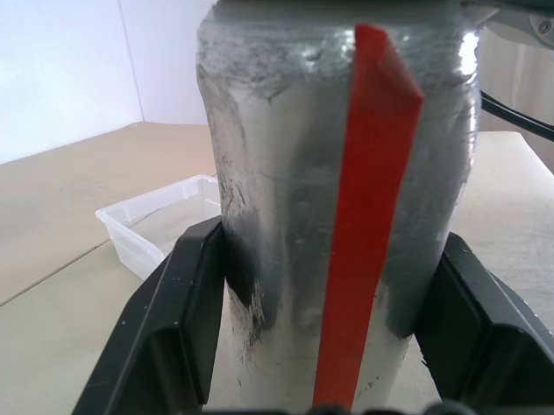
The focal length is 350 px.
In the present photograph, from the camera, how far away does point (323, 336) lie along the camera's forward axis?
7.0cm

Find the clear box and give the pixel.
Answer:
[159, 221]

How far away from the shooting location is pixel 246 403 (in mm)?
96

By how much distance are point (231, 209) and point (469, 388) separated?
2.29 inches

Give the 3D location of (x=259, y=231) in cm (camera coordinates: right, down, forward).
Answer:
(-0.3, 0.5, 6.5)

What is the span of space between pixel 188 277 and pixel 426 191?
0.154ft

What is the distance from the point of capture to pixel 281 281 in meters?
0.07

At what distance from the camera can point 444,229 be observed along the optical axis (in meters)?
0.07

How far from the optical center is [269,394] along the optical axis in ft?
0.28

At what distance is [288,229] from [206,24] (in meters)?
0.04

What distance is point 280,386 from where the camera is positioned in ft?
0.27

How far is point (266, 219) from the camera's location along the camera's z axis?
0.06m

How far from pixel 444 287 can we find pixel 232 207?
0.151ft

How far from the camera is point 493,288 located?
0.209 ft

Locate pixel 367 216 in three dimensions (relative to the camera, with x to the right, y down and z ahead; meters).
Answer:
(0.016, 0.002, 0.058)
